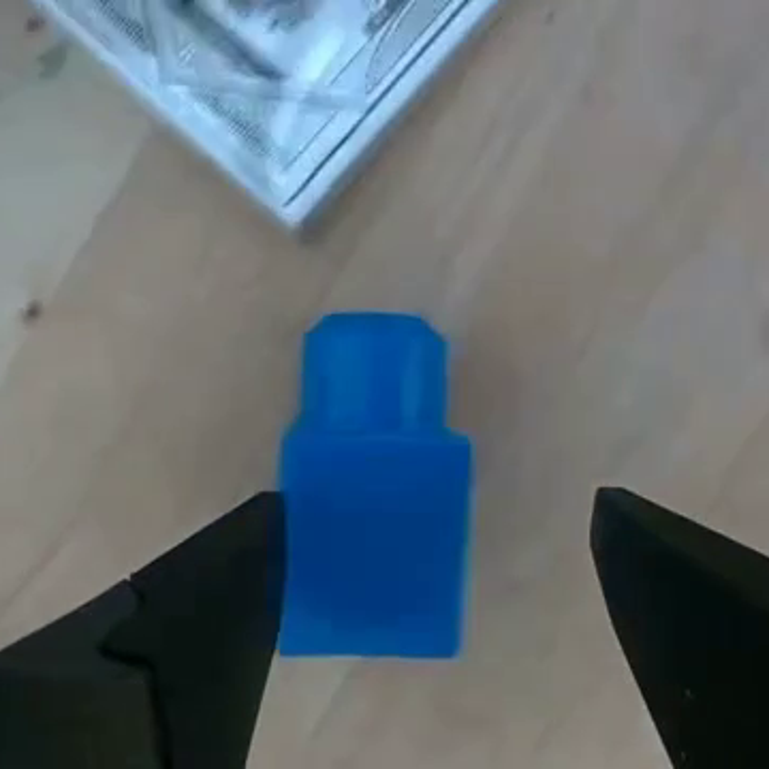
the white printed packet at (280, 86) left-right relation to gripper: left
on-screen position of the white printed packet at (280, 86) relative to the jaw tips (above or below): above
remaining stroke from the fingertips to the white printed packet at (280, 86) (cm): 3.4
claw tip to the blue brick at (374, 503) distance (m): 0.010
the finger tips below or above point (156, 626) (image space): above
